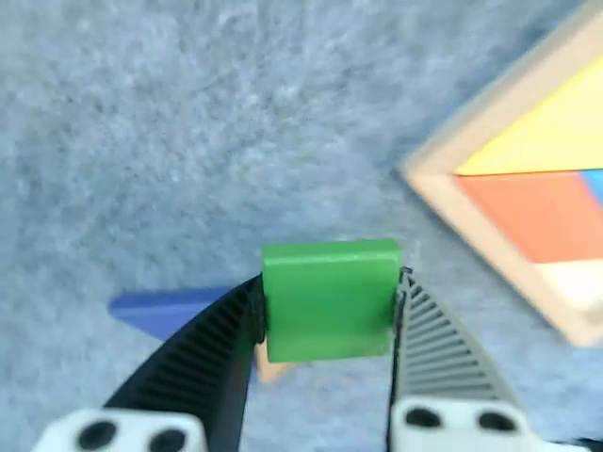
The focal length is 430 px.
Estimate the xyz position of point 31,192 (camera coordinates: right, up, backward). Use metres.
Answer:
(-0.078, 0.009, -0.128)

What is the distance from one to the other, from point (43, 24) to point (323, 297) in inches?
3.82

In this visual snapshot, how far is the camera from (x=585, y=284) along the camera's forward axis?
0.563ft

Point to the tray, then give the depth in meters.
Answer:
(476, 212), 0.143 meters

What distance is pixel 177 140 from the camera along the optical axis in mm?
120

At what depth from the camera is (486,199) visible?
14.0 centimetres

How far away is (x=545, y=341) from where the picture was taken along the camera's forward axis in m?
0.191

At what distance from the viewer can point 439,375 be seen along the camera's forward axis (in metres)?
0.087

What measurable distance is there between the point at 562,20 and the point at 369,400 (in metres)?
0.175

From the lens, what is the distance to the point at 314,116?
0.383 ft

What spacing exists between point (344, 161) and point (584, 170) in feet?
0.258

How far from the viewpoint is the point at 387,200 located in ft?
0.449

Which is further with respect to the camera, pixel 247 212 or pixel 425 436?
pixel 247 212

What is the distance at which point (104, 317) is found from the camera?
0.165m

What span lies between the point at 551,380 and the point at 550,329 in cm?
4.5

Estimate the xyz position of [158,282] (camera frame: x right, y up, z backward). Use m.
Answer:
(-0.048, -0.022, -0.152)

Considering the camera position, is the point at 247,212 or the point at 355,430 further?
the point at 355,430
